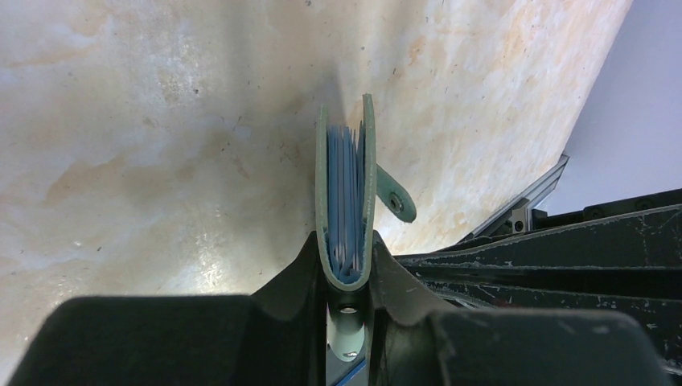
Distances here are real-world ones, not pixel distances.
The vector from the spot at (x=104, y=147) to the spot at (x=39, y=92) has a length of 2.0 cm.
The 3D distance between the spot at (x=112, y=244) and the spot at (x=101, y=30) comes to 6.4 cm.
From the viewpoint of this photo, the spot at (x=104, y=147) is 9.8 cm away.
From where the picture was taken, the spot at (x=39, y=92) is about 8.3 cm away.
The depth offset of the spot at (x=194, y=121) relative to the spot at (x=101, y=30) is 2.7 cm.
Measured from the camera, the spot at (x=600, y=132) is 60.6 cm away.
The spot at (x=236, y=177) lies at roughly 13.5 cm from the camera.
